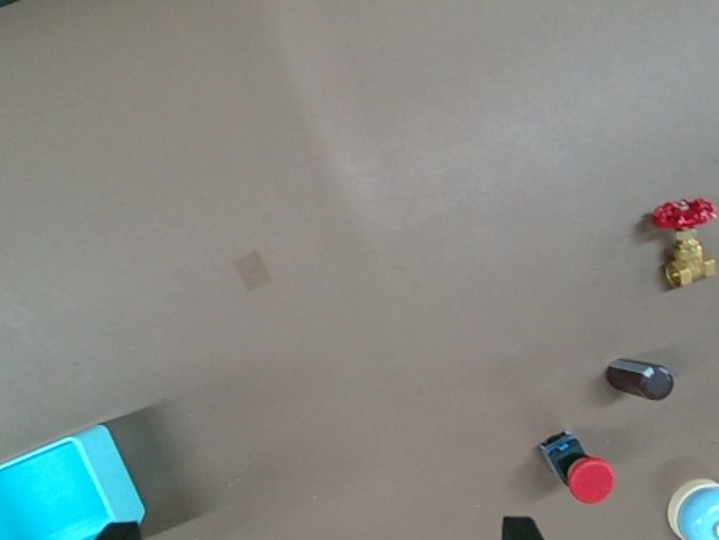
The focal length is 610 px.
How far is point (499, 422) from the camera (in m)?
0.564
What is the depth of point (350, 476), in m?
0.560
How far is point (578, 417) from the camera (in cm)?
56.7
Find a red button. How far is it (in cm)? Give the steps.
Pixel: (590, 476)
Endpoints: (568, 480), (614, 480)
Size in the image = 614 - 568 = 46 px
Actual size ≈ 3.8 cm
Distance from the camera = focal length * actual size / size in the image = 610 * 3.8 / 46 = 50.4 cm
